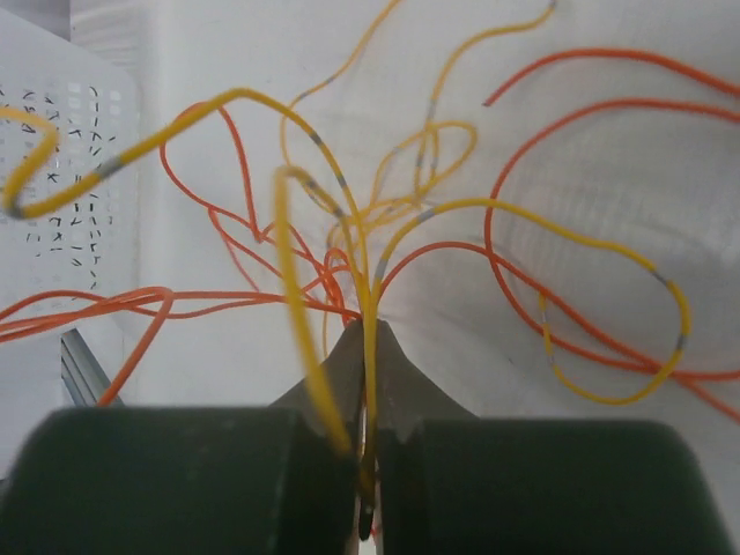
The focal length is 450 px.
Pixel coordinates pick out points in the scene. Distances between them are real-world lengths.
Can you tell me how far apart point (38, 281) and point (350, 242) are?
26.3cm

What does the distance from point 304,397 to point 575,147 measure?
10.3cm

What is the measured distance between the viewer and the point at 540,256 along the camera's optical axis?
0.14 meters

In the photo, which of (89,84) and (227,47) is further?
(89,84)

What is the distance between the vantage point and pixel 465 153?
15.4 centimetres

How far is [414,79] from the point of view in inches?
6.59

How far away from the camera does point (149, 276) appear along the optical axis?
1.207ft

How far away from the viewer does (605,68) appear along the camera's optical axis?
0.12 meters

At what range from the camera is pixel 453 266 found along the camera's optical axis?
16.0 cm

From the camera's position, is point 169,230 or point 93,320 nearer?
point 169,230

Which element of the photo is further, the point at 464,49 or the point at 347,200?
the point at 347,200

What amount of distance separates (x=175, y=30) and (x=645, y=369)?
0.34 metres

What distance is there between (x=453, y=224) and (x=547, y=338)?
5.0 centimetres

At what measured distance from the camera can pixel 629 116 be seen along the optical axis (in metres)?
0.12

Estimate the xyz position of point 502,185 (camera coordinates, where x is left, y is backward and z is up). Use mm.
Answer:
(-44, -145, 30)

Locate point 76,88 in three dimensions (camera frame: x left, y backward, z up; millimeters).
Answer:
(204, -315, 133)

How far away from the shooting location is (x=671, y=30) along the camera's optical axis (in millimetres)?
110
